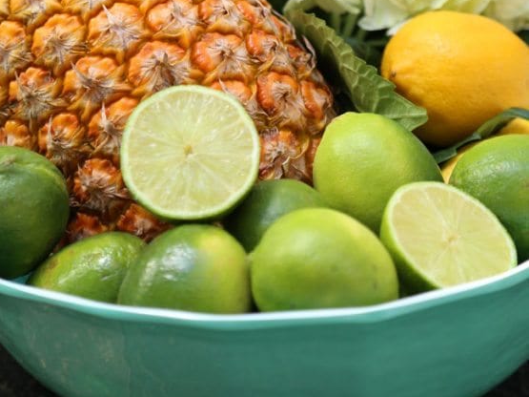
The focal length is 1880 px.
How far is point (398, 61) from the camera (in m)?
0.856
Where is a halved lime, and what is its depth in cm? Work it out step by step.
Position in the image: (190, 153)
Edge pixels: (121, 169), (258, 137)
Apparent span = √((258 - 121)² + (169 - 137)²) = 141 px
Physical span ≈ 5.7 cm
Distance from the camera = focal length × physical span / apparent span = 1880 × 5.7 / 141 = 76.0 cm
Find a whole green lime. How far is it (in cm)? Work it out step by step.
Position in the image: (321, 264)
Edge pixels: (251, 262), (394, 266)
Apparent span = √((394 - 251)² + (266 - 262)²) = 143 px
Physical span ≈ 5.3 cm
Distance from the camera = focal length × physical span / apparent span = 1880 × 5.3 / 143 = 69.7 cm
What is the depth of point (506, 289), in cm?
70.4
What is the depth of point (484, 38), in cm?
85.4
